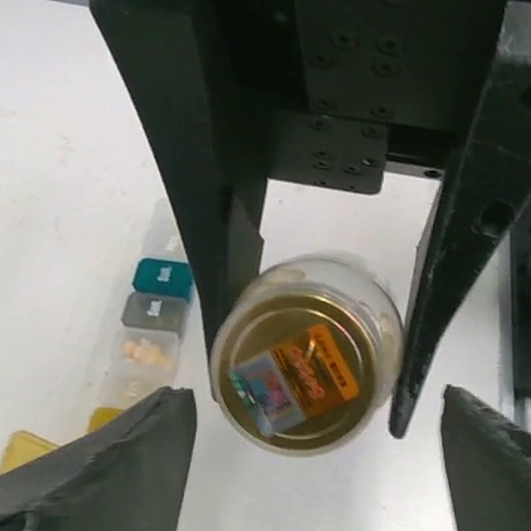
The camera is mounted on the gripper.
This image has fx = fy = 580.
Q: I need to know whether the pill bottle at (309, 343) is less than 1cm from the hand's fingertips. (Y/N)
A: N
